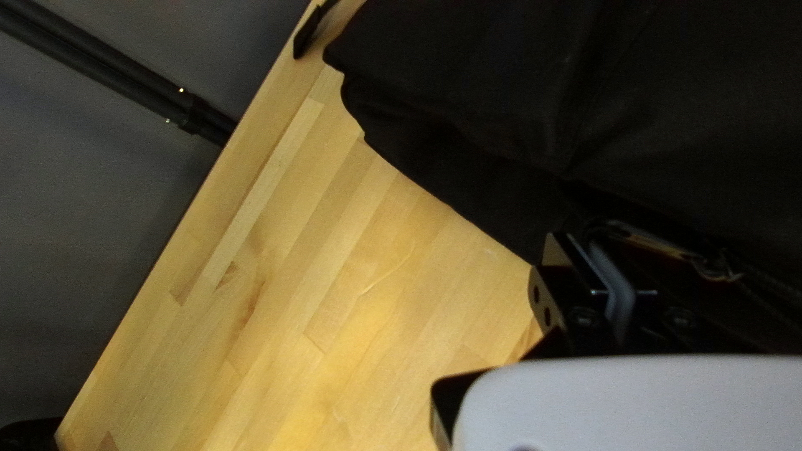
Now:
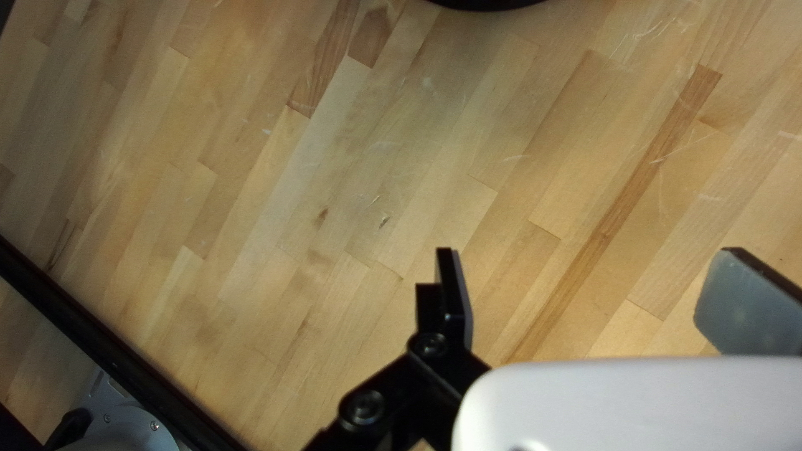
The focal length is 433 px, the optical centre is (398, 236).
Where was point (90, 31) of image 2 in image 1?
[223, 297]
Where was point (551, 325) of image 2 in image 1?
out of view
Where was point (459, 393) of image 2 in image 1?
on the gripper
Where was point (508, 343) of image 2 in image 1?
out of view
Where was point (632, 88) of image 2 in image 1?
out of view
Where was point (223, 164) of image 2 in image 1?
out of view
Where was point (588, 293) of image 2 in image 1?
out of view
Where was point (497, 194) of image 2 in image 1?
out of view
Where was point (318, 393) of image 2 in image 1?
out of view
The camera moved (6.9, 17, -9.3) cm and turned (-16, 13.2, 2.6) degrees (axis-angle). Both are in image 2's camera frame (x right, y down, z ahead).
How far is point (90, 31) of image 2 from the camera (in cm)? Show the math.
Match in image 1: (223, 297)
Lens distortion: small
Without the rotation = (223, 297) rotated by (16, -13.2, -2.6) degrees = (94, 186)
Parallax in y = 186 - 31 = 155 px
Pixels from centre = 186 - 236 = -50 px
Depth = (focal length * move down - pixels from centre * move ahead) / parallax = (433 * 17 - (-50) * (-9.3)) / 155 = (7361 - 465) / 155 = 6896 / 155 = 44.5 cm
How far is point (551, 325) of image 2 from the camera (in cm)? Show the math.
Match in image 1: out of view, so can't triangulate
Estimated depth ~ 31.9 cm
